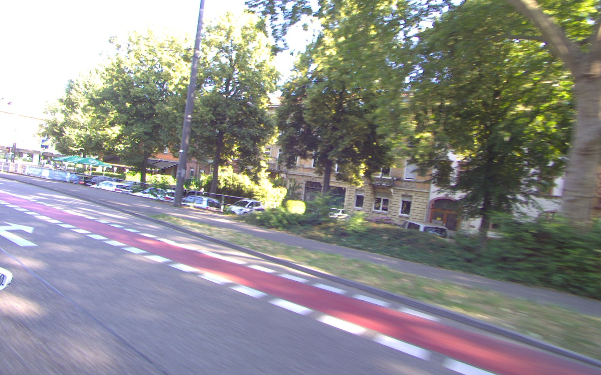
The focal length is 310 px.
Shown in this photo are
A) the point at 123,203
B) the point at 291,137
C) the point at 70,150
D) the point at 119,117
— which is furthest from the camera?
the point at 70,150

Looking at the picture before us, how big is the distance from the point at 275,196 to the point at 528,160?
22353mm

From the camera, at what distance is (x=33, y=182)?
854 inches

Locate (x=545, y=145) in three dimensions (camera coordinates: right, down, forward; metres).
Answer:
(12.55, -2.53, 15.94)

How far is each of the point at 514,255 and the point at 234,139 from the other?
27096mm

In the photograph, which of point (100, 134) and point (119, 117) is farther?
point (119, 117)

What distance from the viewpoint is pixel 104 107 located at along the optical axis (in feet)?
99.6

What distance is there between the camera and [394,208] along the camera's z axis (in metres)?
32.6

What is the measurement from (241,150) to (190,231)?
20.3 meters

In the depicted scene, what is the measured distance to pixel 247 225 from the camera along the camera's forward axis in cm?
1217

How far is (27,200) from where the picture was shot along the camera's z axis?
1226 cm

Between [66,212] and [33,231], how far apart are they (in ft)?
12.9

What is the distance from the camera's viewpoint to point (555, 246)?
6.98 meters

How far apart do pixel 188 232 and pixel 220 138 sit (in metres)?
20.1

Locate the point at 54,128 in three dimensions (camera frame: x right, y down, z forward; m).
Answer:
(-37.85, -9.87, 47.33)

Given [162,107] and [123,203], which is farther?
[162,107]

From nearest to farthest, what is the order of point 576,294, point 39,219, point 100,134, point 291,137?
point 576,294 → point 39,219 → point 291,137 → point 100,134

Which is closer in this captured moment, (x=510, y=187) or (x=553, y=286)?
(x=553, y=286)

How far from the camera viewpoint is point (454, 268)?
310 inches

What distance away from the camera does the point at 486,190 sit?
16088mm

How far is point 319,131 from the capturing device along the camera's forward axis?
67.0 ft

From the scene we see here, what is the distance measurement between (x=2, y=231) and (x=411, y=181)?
31027 mm

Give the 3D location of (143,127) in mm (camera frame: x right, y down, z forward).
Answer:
(-14888, -6176, 29014)
